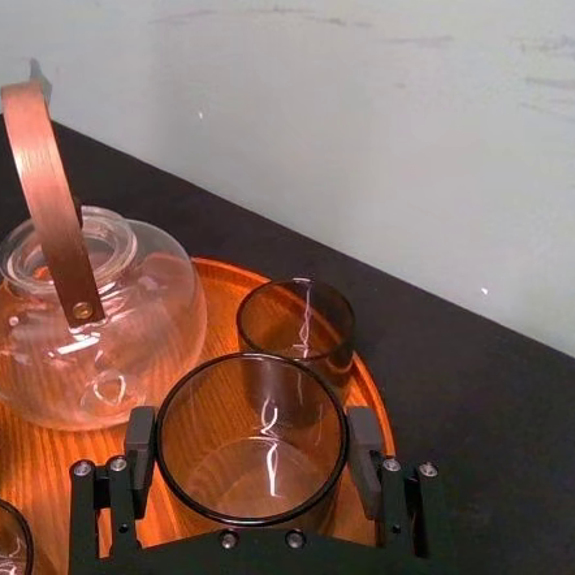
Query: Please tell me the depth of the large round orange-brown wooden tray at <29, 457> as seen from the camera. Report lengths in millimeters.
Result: 294 millimeters
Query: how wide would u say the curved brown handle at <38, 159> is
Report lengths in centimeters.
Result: 1.7 centimeters
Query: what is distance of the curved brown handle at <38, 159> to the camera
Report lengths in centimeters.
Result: 21.7 centimeters
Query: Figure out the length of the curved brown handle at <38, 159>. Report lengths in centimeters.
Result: 11.5 centimeters
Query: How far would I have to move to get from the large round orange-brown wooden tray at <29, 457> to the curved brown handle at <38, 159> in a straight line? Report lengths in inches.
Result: 6.9 inches
